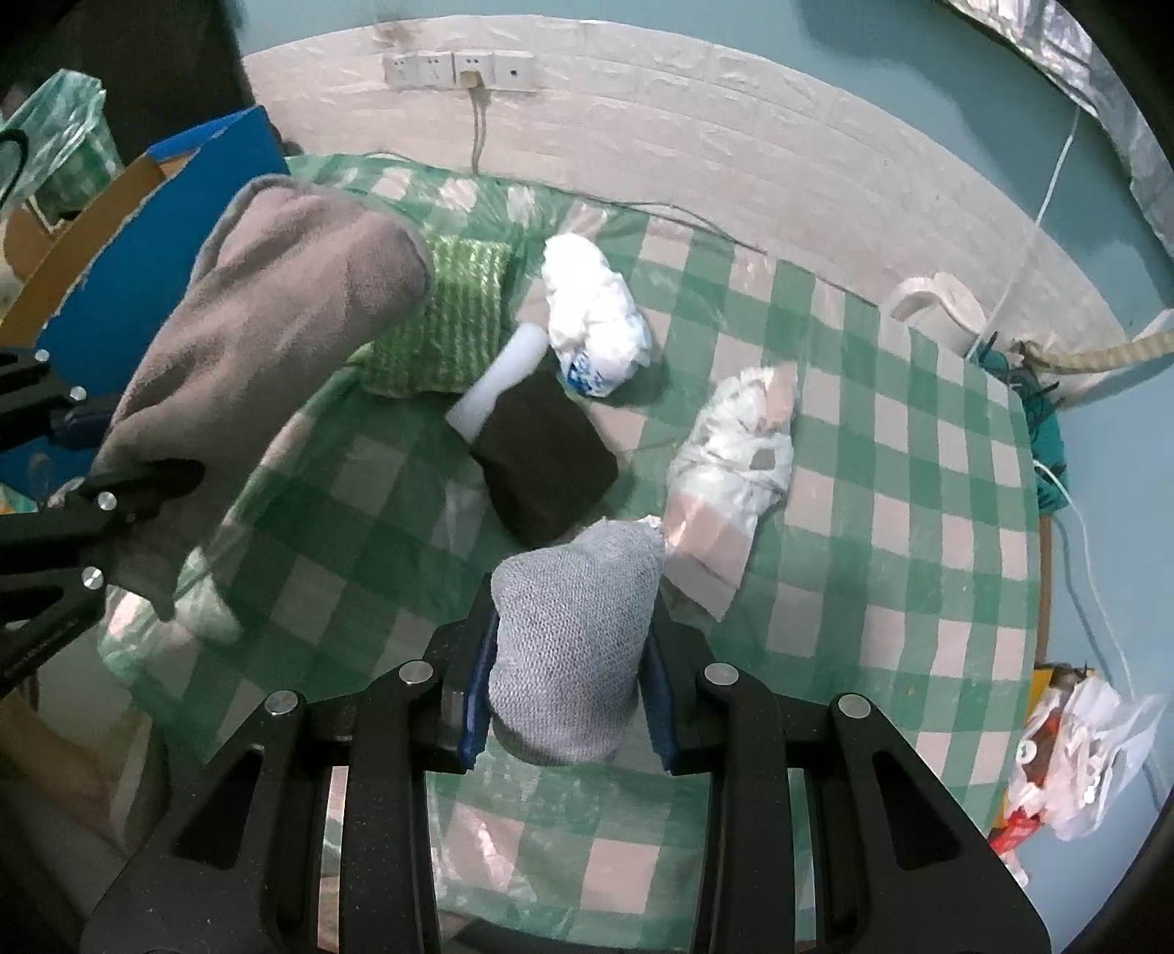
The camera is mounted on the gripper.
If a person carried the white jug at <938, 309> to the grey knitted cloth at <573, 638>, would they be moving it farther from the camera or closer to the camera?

closer

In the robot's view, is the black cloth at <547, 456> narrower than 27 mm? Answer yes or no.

no

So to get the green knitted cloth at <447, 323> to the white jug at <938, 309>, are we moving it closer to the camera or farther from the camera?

farther

